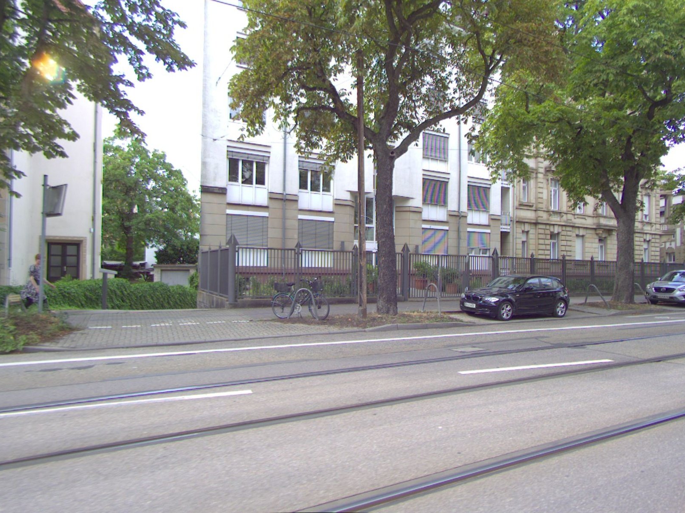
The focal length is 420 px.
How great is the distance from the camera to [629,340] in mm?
8815

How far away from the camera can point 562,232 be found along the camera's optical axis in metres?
32.8

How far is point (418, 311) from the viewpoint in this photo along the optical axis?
12827 mm

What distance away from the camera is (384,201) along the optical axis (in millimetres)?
12352

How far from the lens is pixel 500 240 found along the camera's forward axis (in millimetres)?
30402

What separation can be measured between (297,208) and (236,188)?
130 inches

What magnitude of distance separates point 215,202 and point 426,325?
12.7m

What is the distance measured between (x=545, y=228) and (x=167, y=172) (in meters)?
32.2

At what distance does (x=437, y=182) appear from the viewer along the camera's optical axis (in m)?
26.9

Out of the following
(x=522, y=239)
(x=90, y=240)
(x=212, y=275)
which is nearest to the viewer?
(x=212, y=275)

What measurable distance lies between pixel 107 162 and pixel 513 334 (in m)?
32.9

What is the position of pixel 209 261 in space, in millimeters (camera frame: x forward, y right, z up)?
(17037, -5437, -194)

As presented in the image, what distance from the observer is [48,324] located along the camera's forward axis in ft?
28.6

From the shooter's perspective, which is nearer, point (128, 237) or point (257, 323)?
point (257, 323)

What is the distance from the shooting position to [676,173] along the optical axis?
22775mm

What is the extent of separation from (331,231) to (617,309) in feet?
43.3

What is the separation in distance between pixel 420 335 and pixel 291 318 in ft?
12.6

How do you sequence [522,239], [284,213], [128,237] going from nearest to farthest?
[284,213] < [522,239] < [128,237]

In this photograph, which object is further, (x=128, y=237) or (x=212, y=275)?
(x=128, y=237)

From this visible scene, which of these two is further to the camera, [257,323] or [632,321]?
[632,321]

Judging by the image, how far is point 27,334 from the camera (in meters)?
7.93

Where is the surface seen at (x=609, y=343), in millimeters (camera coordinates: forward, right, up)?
(8403, 5158, -1632)

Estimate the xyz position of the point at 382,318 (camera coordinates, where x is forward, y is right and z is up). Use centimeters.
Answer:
(1156, 107, -162)
